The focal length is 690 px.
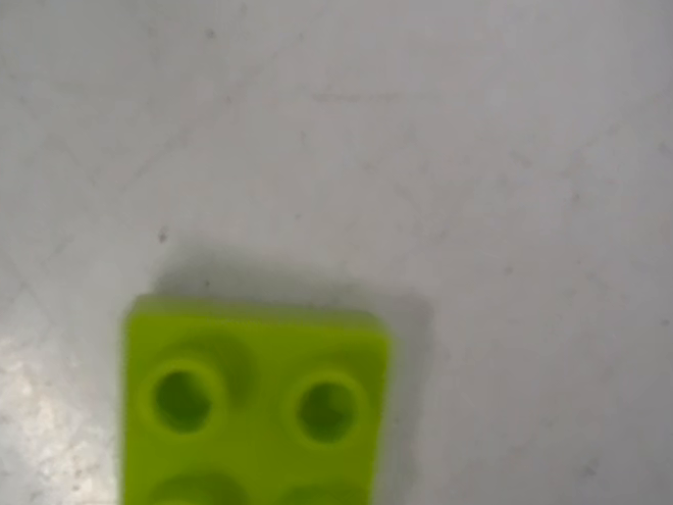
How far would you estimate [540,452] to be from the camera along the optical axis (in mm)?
92

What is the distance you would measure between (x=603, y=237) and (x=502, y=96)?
21mm

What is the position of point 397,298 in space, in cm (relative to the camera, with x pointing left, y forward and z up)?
(-0.8, 8.9, -0.6)

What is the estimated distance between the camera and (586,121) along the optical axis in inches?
3.41

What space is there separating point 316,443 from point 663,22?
0.196 ft

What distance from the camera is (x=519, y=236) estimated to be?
0.088 metres

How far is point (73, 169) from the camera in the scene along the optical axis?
85mm

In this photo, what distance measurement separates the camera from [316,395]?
0.081 m

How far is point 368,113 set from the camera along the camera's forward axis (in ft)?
0.281

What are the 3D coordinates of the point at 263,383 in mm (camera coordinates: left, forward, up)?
(9, 80, -15)

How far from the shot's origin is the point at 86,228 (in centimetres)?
8.6

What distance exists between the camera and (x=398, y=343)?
0.294 ft

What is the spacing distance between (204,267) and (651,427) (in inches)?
2.45

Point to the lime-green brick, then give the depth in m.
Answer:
(254,498), 0.082 m

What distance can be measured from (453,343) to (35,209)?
0.182 feet
